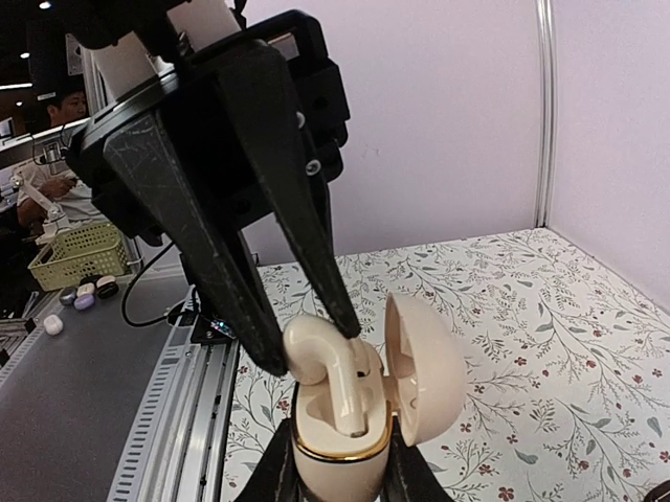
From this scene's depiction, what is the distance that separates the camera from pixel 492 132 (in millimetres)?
747

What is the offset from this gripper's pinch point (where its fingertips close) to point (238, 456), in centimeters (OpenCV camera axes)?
(-10.8, 17.5, 24.1)

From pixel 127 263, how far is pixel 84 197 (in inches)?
17.88

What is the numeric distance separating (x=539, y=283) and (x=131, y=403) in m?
0.69

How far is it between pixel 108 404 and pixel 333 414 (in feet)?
1.62

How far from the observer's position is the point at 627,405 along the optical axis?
304mm

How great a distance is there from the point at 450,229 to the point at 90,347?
0.82 meters

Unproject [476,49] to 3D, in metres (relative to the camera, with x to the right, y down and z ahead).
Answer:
(0.313, -0.442, 0.665)

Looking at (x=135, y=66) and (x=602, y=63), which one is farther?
(x=602, y=63)

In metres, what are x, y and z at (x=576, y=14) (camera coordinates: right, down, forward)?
(0.522, -0.510, 0.534)

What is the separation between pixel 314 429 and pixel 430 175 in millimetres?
770

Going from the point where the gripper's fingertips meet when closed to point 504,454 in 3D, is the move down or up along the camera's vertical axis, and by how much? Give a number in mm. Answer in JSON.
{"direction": "down", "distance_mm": 161}

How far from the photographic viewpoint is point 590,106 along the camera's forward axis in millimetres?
582

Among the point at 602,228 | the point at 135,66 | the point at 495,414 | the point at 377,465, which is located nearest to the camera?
the point at 377,465

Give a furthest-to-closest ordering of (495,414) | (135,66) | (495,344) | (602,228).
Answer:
(602,228), (495,344), (495,414), (135,66)

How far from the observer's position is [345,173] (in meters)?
0.76

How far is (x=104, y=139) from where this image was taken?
8.9 cm

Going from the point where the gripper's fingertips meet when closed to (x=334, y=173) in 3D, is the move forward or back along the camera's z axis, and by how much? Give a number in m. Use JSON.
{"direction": "forward", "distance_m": 0.053}

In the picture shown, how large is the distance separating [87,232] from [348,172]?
2.522 feet

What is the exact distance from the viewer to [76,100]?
2.272ft

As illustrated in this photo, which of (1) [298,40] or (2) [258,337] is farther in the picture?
(1) [298,40]

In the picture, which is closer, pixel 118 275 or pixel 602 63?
pixel 602 63

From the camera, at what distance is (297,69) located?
11.7 cm

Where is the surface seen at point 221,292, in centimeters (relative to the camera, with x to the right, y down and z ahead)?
(-2.6, 1.0, 7.8)

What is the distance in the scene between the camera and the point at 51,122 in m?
0.67

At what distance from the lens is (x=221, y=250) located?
79 mm

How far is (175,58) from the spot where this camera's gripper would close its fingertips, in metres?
0.13
